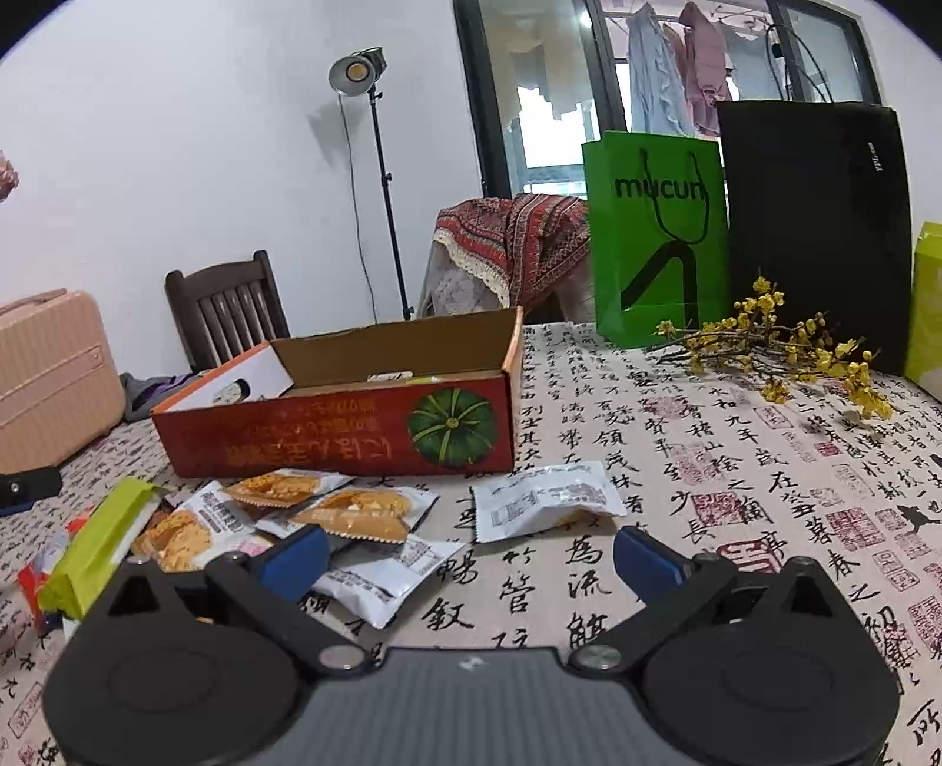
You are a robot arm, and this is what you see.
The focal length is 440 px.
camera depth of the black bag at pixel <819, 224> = 0.351 meters
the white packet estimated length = 0.086 meters
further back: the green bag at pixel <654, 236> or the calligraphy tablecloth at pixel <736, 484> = The green bag
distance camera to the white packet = 0.240 meters
